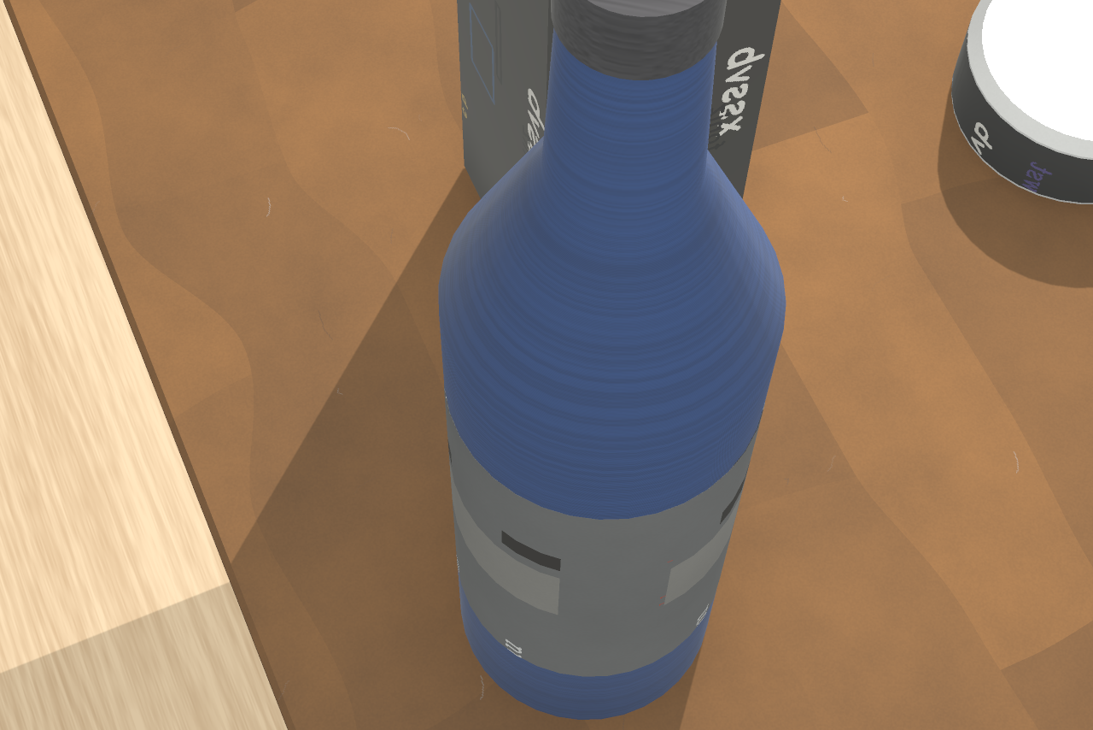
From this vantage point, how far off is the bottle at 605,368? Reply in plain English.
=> Around 38.1 cm.
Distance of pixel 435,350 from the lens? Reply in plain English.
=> That's 61.7 cm.
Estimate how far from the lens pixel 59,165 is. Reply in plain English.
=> About 141.8 cm.
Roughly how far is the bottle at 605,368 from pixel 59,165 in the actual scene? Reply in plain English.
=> approx 111.4 cm
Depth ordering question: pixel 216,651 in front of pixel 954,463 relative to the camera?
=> No.
